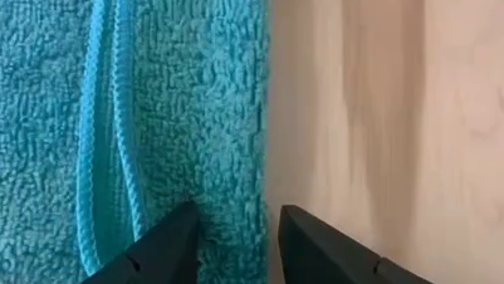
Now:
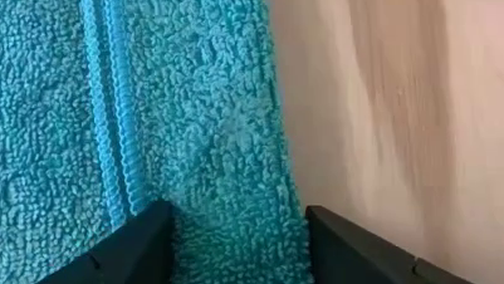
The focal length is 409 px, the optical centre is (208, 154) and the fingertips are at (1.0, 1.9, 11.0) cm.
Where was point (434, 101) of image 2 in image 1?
[405, 145]
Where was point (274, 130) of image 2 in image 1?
[254, 150]
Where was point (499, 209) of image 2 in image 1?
[450, 247]
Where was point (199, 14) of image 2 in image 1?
[207, 36]
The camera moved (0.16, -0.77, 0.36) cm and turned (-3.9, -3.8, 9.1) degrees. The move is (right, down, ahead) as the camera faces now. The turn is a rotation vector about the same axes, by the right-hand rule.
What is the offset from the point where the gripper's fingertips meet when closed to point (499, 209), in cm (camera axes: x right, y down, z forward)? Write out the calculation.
Same point in image 1: (450, 247)
Lens distortion: small
With the camera's turn undone = (450, 247) rotated by (3.9, 3.8, -9.1) degrees = (495, 179)
Shift in y = 179 - 209 = -30 px
Pixels from centre = 179 - 154 = 25 px
Depth = (focal length · move down - pixels from centre · move ahead) / shift = (409 · (-0.77) - 25 · 0.36) / (-30) = (-314.93 - 9) / (-30) = -323.93 / (-30) = 10.8 cm
Right of the camera = (x - centre x) · depth / focal length = (499 - 208) · 10.8 / 409 = 7.7 cm
Down from the camera = (y - centre y) · depth / focal length = (209 - 154) · 10.8 / 409 = 1.5 cm
Offset = (right, down, depth) - fingertips = (7.7, 1.5, 10.8) - (1.0, 1.9, 11.0) = (6.7, -0.4, -0.2) cm
Would the fingertips close on that exact spot? no
